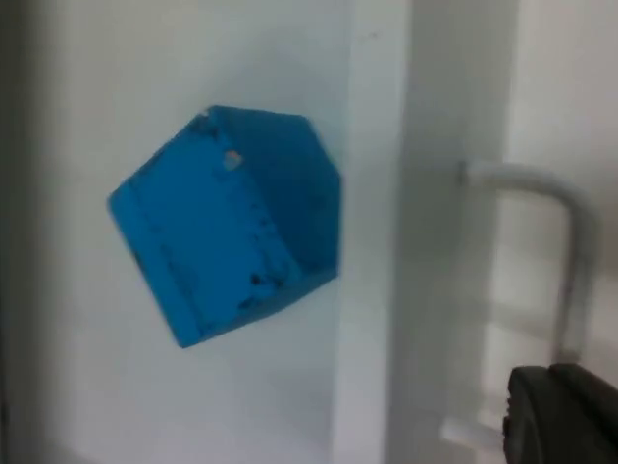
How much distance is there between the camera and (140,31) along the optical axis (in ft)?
0.855

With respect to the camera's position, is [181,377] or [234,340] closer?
[234,340]

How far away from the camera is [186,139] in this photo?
0.163 m

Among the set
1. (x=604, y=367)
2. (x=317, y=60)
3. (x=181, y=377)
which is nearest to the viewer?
(x=604, y=367)

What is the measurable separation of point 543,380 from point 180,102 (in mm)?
195

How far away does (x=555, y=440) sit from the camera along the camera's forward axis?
0.088m

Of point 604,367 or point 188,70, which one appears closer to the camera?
point 604,367

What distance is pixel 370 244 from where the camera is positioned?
129 millimetres

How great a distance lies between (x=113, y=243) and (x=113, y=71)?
74 mm

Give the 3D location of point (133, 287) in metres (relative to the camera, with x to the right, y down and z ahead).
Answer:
(-0.078, 0.025, 0.271)

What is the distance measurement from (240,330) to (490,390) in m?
0.108

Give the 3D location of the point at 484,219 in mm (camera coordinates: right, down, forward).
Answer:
(49, -4, 168)

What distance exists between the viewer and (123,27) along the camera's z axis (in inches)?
10.03

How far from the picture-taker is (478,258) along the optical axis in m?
0.169

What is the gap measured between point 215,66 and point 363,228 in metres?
0.138

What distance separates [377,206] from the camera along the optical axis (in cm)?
12.7

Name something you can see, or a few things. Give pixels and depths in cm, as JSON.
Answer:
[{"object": "drawer handle", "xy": [580, 255], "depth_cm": 15.7}, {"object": "block", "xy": [231, 222], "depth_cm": 15.8}]

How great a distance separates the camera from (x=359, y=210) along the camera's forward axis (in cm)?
13.0
